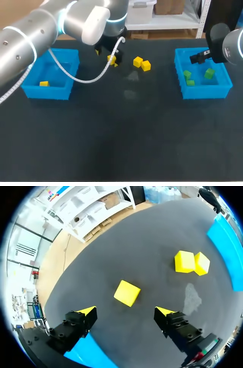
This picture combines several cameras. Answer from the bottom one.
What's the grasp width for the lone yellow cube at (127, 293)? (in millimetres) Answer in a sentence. The real width of the lone yellow cube at (127, 293) is roughly 32 millimetres.
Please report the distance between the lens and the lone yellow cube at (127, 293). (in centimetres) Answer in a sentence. The lone yellow cube at (127, 293) appears at a camera distance of 11.7 centimetres.
